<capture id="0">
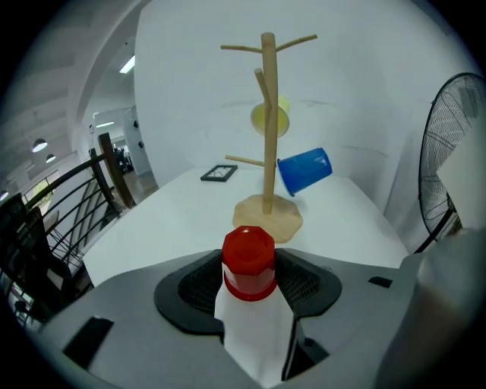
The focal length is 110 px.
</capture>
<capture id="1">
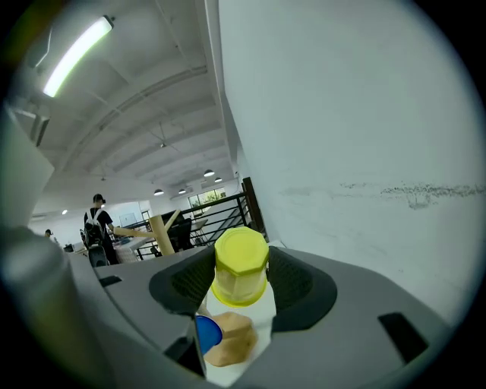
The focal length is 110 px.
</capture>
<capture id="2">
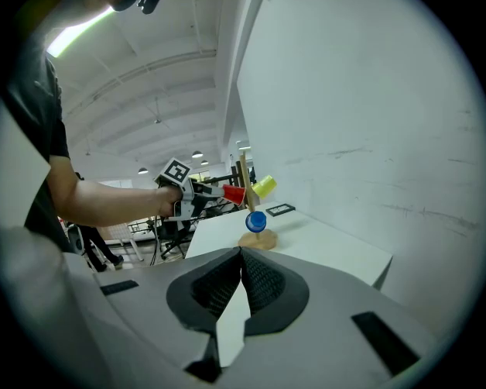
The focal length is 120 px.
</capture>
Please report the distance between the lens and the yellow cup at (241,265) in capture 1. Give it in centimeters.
Approx. 8.6 centimetres.
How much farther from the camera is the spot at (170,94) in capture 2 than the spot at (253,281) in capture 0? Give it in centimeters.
212.6 centimetres.
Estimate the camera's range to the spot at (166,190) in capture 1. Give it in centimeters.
Approx. 462.9 centimetres.
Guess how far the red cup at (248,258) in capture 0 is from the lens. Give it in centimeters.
Approx. 8.5 centimetres.
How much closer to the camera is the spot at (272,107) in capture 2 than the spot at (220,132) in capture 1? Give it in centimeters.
338.9 centimetres.
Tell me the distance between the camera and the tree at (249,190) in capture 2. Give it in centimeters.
Approx. 41.6 centimetres.
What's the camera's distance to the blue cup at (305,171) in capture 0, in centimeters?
Approx. 16.2 centimetres.
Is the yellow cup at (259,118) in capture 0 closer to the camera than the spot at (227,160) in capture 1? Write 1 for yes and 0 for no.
1
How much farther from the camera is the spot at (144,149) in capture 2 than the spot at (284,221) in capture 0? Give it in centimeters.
389.5 centimetres.
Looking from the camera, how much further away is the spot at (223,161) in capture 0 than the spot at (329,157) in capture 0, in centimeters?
Approx. 14.3 centimetres.
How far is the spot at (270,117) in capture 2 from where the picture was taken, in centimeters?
Approx. 68.0 centimetres.
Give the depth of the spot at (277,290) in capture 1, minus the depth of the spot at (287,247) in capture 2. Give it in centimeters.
-30.6 centimetres.
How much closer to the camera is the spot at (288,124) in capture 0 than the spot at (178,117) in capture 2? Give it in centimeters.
315.9 centimetres.
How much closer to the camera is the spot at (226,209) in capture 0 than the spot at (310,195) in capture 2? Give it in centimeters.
22.6 centimetres.
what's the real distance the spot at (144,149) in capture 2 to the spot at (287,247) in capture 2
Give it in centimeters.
Approx. 634.6 centimetres.
